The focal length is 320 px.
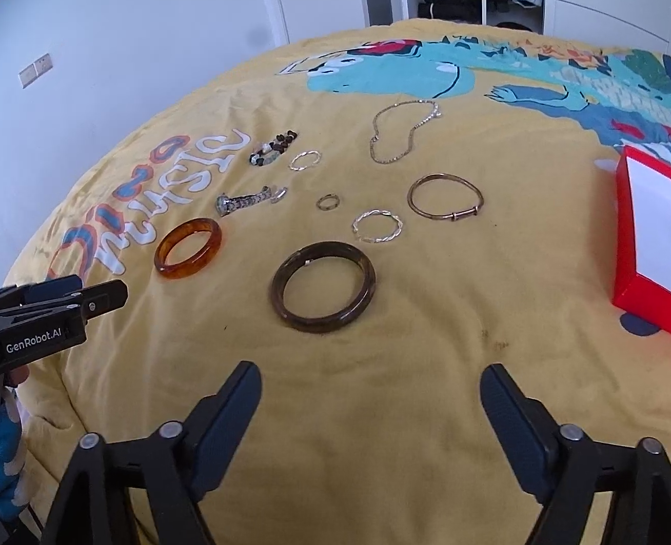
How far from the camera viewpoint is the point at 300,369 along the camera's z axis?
186 millimetres

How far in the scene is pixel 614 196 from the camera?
0.22 meters

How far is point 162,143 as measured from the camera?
0.51 meters

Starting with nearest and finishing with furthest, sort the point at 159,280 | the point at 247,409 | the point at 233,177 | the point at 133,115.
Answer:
1. the point at 247,409
2. the point at 159,280
3. the point at 233,177
4. the point at 133,115

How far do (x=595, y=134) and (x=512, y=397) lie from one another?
1.374 ft

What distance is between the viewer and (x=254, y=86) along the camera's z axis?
0.59 metres

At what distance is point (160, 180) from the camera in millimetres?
396

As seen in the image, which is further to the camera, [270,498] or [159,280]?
[159,280]

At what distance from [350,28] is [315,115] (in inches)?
64.97

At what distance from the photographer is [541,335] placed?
0.17m

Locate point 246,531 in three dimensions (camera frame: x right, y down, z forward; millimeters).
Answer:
(-54, 141, 126)

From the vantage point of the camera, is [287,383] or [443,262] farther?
[443,262]

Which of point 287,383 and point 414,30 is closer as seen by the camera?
point 287,383

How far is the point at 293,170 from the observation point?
33.9 cm

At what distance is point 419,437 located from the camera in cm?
14.7

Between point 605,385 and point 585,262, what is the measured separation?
0.10 metres

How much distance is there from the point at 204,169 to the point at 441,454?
41.1 cm

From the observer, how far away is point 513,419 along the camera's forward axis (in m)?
0.07

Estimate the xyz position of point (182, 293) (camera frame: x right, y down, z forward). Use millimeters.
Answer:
(-130, 17, 245)

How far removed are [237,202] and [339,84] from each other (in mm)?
330

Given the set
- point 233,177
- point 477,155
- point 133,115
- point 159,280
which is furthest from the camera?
point 133,115

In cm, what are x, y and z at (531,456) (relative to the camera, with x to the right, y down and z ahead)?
(4.8, 4.7, 5.9)

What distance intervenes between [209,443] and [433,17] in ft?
5.98
